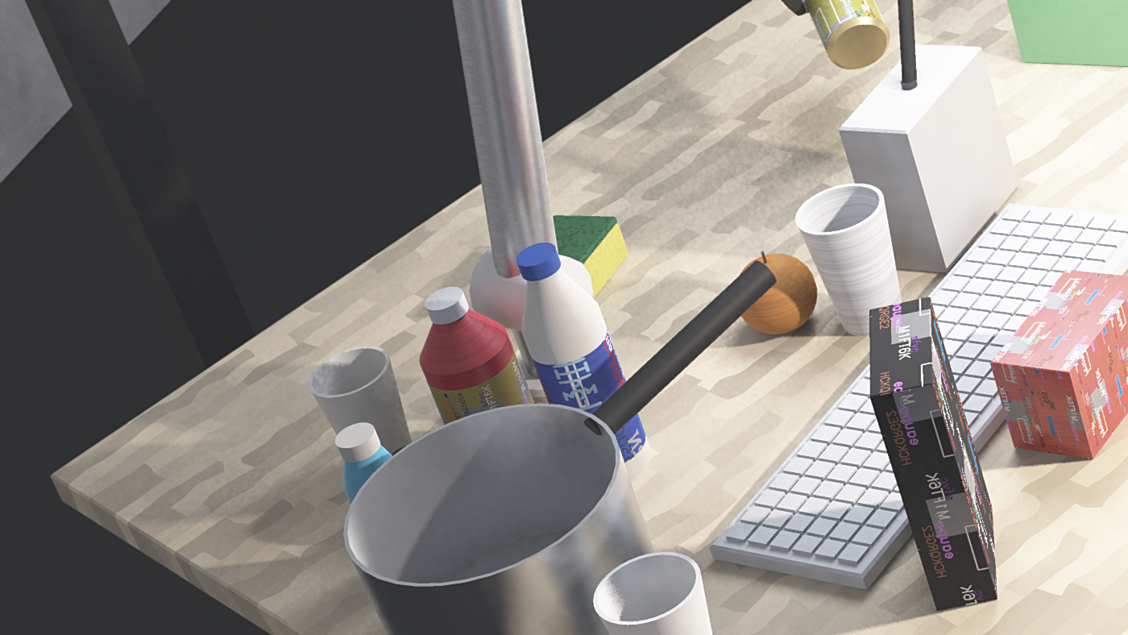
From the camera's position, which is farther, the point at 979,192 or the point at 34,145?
the point at 34,145

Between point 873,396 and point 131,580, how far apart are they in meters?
2.34

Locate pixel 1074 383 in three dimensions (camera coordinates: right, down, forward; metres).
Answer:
(0.347, 0.045, 2.060)

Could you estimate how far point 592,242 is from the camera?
2.48 metres

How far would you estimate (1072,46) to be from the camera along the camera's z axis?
253.9 cm

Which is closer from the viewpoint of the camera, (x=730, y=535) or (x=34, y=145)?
(x=730, y=535)

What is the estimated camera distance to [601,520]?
202.6 cm

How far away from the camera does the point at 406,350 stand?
2.50 metres

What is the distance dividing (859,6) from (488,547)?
563mm

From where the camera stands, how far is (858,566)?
2050 millimetres

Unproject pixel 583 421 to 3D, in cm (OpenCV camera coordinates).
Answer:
(1.4, 7.3, 212.8)

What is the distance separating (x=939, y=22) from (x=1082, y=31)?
194 mm

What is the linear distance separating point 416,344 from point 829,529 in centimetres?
53.0

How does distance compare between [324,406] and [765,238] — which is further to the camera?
[765,238]

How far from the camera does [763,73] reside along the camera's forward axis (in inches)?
106.74

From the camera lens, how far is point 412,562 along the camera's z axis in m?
2.18

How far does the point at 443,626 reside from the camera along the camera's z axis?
2.03 meters
